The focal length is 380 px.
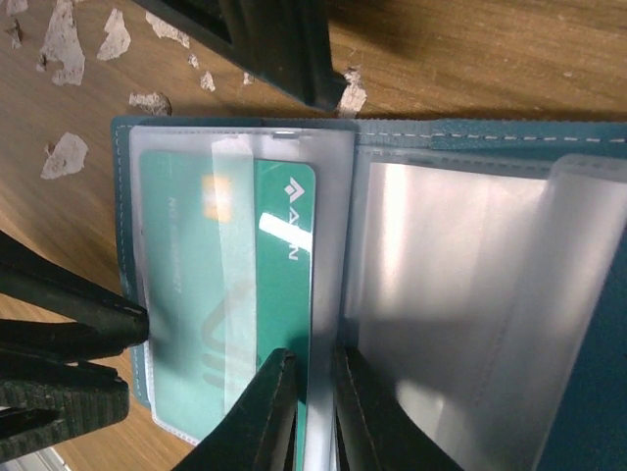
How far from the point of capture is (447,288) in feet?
0.261

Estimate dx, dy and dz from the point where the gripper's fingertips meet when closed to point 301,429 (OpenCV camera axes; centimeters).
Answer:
(-0.4, 1.6, 0.2)

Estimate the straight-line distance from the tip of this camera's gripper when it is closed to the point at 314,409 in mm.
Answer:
11

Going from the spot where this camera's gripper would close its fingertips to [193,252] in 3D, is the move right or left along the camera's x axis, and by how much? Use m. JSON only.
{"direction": "left", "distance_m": 0.033}

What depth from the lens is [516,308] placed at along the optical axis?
74mm

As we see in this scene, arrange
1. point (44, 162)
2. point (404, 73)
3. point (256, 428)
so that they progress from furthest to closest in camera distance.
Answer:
point (44, 162) → point (404, 73) → point (256, 428)

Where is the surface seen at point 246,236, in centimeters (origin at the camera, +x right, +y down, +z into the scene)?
(-1.7, 0.0, 9.3)

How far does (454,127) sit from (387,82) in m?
0.018

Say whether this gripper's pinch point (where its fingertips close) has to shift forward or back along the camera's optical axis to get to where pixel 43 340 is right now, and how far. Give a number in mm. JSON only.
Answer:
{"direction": "forward", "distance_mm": 21}

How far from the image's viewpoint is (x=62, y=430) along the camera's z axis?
3.81 inches

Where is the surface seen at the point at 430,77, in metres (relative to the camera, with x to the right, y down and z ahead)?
(0.023, -0.032, 0.077)

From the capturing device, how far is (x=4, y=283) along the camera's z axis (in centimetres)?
10.4

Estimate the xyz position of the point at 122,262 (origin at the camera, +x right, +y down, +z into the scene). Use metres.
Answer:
(-0.066, 0.009, 0.131)

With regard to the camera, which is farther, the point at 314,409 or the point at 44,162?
the point at 44,162

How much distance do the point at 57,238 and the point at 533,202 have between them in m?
0.176

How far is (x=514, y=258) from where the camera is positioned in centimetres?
7.2

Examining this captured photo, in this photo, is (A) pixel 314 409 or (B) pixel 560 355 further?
(A) pixel 314 409

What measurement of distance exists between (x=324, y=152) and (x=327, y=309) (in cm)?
3.6

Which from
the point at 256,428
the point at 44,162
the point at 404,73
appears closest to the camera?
the point at 256,428

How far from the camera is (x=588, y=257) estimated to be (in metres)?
0.066

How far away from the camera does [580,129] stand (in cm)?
6.5

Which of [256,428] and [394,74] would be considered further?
[394,74]

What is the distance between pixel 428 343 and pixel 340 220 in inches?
1.32

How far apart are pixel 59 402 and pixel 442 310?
0.093 meters

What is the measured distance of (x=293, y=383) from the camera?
0.084 meters

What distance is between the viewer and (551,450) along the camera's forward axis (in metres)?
0.077

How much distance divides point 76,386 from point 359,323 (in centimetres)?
7.0
